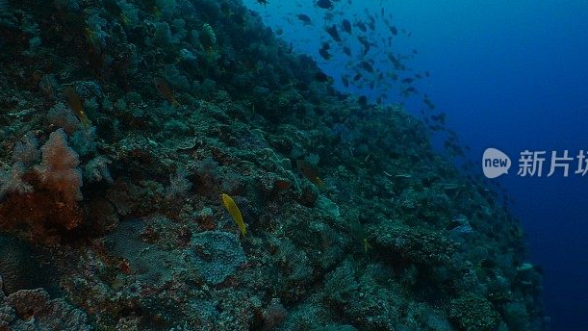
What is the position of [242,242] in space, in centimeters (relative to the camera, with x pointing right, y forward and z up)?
(-56, 440, -84)

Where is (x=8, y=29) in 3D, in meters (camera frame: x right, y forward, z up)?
(-3.47, 5.06, 1.66)

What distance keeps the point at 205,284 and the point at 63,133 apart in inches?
72.3

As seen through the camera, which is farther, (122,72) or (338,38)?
(338,38)

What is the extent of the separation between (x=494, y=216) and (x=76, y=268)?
12332mm

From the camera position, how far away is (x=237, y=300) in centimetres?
391

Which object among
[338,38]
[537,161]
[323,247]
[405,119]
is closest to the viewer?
[323,247]

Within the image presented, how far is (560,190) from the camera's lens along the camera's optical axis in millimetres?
54073

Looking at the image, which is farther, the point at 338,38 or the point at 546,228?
the point at 546,228

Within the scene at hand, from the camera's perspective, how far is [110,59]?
5613mm

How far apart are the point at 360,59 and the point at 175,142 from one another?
12381mm

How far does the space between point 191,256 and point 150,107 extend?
2.55 meters

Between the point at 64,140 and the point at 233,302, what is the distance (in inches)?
81.1

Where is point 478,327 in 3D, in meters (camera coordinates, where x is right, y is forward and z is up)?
(2.41, 5.19, -2.12)

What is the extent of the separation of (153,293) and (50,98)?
8.46 feet

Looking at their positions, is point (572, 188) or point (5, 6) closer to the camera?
point (5, 6)

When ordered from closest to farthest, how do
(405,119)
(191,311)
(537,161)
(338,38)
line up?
(191,311), (537,161), (338,38), (405,119)

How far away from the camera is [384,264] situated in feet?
18.5

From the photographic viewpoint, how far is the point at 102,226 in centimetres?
386

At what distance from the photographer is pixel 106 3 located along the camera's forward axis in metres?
6.24

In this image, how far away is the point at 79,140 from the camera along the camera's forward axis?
390cm

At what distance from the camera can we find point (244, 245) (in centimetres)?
441

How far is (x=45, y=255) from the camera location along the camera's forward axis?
11.5ft
